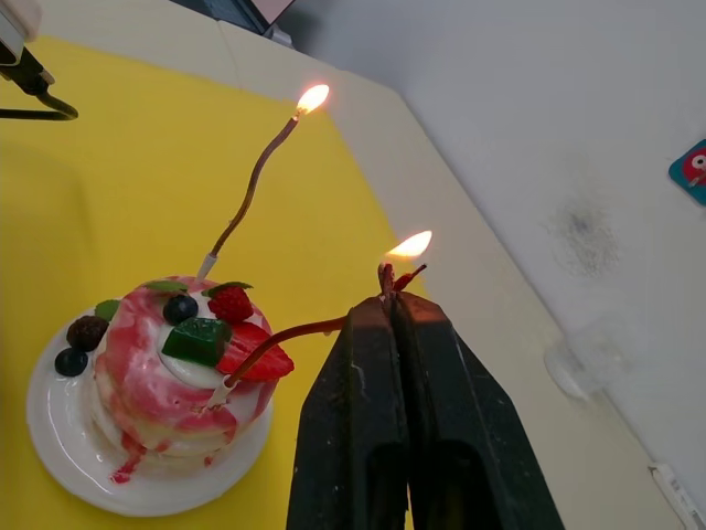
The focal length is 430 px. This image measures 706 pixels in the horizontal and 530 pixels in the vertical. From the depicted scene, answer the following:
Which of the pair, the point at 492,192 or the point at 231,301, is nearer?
the point at 231,301

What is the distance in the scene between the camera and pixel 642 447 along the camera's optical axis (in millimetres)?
548

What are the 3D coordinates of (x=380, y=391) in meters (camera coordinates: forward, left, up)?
(0.063, -0.004, -0.019)

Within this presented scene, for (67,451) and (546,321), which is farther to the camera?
(546,321)

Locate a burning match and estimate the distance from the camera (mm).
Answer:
(389, 276), 105 mm

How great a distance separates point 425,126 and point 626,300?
486 mm

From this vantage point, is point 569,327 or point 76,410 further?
point 569,327

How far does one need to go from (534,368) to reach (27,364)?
0.494 meters

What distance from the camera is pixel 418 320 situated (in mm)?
78

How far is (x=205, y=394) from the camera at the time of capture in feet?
0.588

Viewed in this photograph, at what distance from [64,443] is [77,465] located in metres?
0.012

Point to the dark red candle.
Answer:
(289,335)

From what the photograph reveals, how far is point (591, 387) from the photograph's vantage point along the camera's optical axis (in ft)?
1.688

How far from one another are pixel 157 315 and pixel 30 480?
0.303ft

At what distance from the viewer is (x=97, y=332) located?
219 mm

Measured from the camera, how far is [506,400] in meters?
0.067

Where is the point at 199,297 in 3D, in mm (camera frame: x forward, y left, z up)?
(200, 73, -17)

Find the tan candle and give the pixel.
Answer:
[252,188]

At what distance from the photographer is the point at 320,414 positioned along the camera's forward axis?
0.063 m

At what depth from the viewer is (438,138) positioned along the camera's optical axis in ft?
2.743
